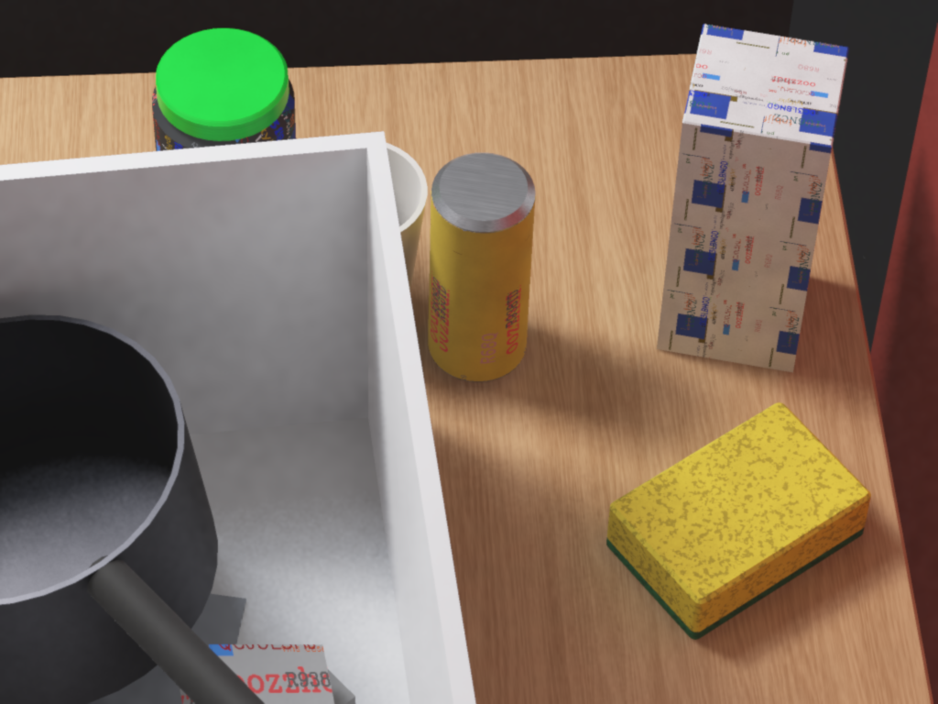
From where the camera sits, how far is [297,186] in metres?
1.520

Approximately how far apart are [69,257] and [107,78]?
306 millimetres

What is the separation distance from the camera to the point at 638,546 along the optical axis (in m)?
1.598

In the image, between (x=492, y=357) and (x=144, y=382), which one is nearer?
(x=144, y=382)

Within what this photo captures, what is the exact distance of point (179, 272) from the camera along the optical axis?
155.9cm

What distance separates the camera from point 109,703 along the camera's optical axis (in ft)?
5.129

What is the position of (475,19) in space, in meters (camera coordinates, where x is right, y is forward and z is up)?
(0.004, 1.974, 0.207)

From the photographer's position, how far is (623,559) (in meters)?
1.623

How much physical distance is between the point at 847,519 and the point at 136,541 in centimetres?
38.5

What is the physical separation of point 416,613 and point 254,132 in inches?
11.35

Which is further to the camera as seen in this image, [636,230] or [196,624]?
[636,230]

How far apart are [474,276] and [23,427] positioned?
241 millimetres

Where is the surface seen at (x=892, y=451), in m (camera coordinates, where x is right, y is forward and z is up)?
(0.274, 2.046, -0.064)

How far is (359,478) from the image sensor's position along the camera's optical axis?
65.06 inches

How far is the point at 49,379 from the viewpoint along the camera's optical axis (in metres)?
1.569

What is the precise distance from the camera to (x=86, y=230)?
152.4 cm
